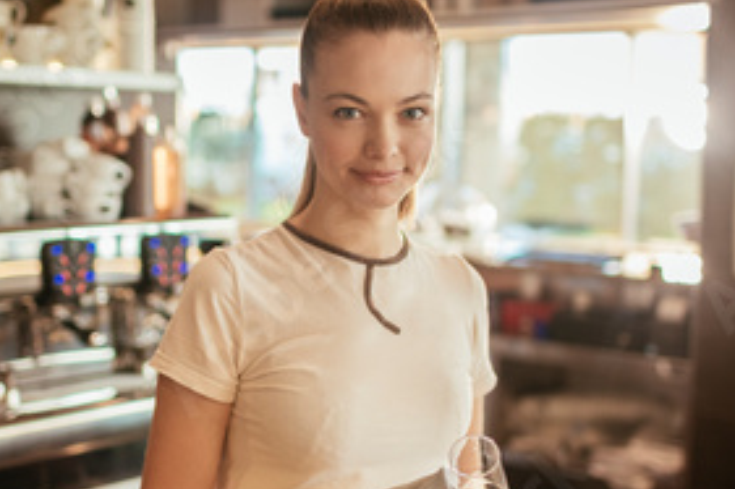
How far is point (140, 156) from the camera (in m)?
3.041
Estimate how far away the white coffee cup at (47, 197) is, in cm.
284.6
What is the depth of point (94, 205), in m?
2.891
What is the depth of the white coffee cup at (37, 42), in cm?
282.4
